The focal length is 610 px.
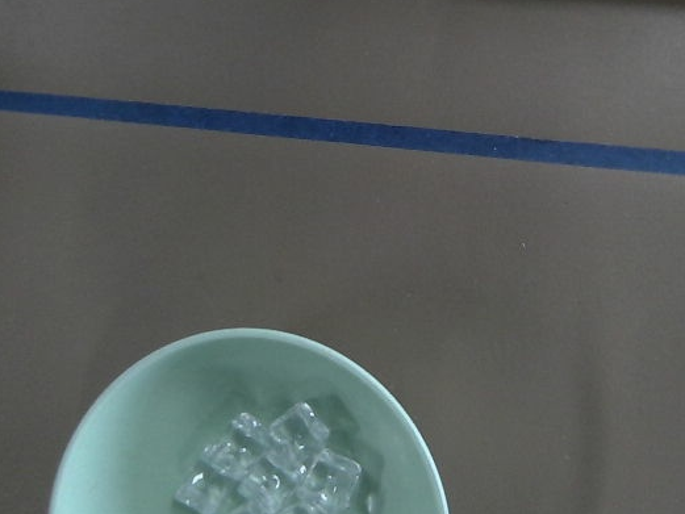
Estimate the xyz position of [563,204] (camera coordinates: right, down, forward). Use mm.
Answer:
(91, -22, 245)

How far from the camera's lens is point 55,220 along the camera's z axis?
11.27 inches

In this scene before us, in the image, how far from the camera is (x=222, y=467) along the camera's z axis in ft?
0.805

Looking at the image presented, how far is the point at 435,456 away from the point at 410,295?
6.6 cm

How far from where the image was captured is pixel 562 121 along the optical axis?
248mm

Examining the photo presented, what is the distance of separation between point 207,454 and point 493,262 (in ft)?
0.457

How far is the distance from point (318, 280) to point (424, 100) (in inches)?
3.53

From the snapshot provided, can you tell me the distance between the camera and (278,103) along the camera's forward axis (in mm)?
272

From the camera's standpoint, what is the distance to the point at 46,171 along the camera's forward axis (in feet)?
0.951

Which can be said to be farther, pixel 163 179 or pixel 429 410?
pixel 163 179

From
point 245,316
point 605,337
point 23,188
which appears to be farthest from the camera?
point 23,188

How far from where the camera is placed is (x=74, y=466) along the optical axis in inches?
8.43

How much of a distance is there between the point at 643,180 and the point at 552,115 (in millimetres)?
45

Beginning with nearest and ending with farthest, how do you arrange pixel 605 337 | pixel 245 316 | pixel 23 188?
pixel 605 337, pixel 245 316, pixel 23 188

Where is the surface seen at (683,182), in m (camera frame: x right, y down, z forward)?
(0.137, -0.030, 0.237)

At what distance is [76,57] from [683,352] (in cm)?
29.7

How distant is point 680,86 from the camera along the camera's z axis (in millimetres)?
241

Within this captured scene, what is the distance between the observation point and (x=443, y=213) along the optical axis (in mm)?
254

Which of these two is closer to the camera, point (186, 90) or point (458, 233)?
point (458, 233)

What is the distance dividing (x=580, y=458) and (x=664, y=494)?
0.110ft

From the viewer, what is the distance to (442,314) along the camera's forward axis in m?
0.250

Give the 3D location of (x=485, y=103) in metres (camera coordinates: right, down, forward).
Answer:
(0.061, -0.065, 0.255)

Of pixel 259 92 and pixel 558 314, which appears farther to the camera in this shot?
pixel 259 92
